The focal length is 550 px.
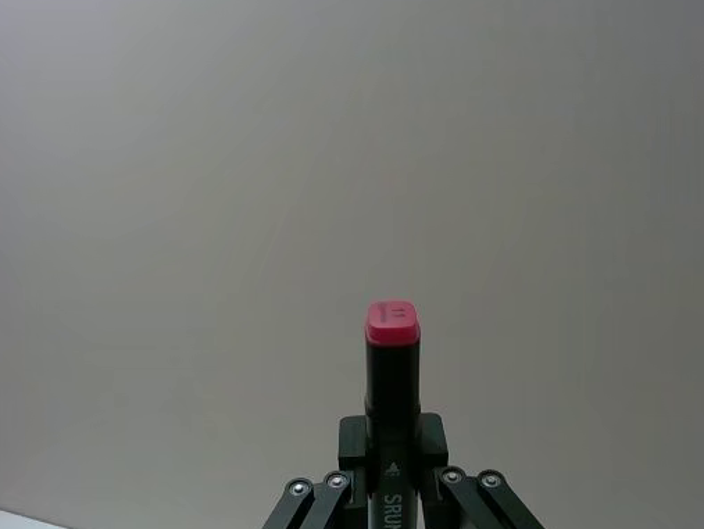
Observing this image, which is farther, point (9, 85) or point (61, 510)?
point (61, 510)

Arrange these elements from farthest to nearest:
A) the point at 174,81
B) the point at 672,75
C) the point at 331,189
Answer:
the point at 174,81, the point at 331,189, the point at 672,75

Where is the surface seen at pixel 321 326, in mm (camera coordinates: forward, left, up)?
(408, 22, -46)

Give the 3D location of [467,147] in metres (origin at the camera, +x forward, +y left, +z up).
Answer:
(0.319, -0.068, 0.068)

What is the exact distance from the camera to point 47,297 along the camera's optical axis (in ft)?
1.896

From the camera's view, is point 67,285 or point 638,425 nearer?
point 638,425

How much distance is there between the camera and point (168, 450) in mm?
540

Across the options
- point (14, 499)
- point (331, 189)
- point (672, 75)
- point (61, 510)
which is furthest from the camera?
point (14, 499)

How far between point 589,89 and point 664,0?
50 mm

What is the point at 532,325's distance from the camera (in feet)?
1.063

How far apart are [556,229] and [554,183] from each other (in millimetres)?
26

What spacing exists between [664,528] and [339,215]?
278 millimetres

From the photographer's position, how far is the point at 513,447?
35.0 cm

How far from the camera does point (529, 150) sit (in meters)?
0.301

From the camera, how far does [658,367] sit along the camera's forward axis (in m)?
0.292

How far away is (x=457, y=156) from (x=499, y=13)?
8.0 centimetres

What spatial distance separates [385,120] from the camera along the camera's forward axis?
34.1cm

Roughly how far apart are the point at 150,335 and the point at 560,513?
1.223ft

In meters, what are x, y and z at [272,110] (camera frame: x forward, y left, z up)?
(0.383, 0.055, 0.107)

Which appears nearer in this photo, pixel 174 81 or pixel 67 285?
pixel 174 81

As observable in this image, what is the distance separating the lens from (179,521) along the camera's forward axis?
55.8cm

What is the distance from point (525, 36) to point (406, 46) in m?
0.071

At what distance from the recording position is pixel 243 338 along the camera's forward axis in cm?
45.1
